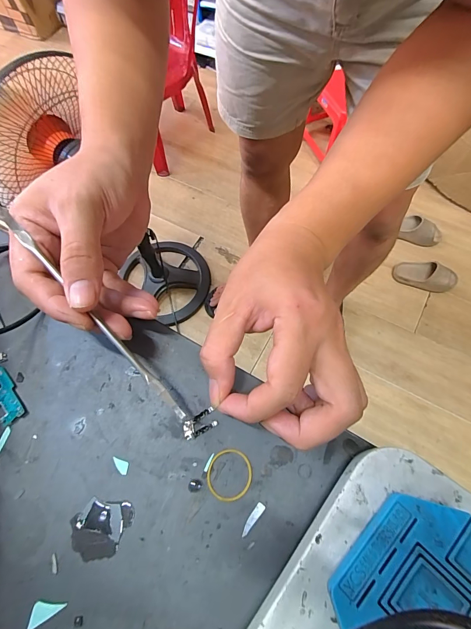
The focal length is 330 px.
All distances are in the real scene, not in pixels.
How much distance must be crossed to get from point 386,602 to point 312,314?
0.138 metres

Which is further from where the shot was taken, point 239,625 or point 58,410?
point 58,410

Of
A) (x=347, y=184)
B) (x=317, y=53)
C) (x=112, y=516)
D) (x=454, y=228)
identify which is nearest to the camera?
(x=112, y=516)

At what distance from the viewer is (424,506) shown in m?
0.163

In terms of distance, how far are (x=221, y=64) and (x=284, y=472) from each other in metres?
0.636

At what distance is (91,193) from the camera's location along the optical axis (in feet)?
0.681

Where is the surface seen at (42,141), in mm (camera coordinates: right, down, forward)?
(-381, -340, 649)

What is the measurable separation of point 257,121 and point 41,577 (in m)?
0.664

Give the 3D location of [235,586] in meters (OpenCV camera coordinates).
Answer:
(0.000, 0.150, 0.181)

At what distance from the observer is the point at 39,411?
0.225 m

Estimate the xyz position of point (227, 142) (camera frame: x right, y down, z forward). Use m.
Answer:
(-0.036, -0.724, 1.384)

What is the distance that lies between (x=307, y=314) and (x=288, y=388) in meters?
0.043

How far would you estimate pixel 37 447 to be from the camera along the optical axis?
0.707 feet

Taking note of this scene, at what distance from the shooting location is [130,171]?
0.248 metres

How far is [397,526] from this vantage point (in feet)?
0.522

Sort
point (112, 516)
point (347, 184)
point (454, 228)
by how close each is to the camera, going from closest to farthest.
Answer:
point (112, 516) → point (347, 184) → point (454, 228)

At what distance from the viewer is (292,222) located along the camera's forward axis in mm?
246

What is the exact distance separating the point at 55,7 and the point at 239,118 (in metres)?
1.864

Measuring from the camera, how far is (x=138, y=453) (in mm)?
212

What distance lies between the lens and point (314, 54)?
467 mm

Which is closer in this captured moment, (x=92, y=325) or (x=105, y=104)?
(x=92, y=325)

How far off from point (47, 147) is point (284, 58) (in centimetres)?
48.5

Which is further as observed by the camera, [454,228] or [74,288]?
[454,228]
